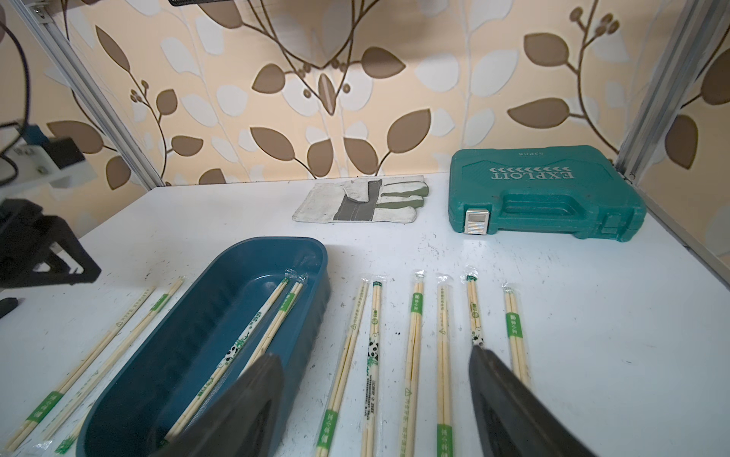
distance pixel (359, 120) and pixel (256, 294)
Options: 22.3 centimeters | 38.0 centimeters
38.0 centimeters
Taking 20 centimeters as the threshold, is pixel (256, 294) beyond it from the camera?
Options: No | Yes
Yes
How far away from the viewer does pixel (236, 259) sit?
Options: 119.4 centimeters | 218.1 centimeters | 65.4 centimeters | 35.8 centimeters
35.8 centimeters
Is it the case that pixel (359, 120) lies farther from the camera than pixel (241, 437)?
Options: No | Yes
Yes
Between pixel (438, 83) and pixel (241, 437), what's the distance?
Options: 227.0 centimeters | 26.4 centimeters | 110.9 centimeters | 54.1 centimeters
54.1 centimeters
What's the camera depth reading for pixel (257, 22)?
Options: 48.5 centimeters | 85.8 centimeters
48.5 centimeters
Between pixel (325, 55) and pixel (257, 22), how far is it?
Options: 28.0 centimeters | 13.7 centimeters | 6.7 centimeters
13.7 centimeters
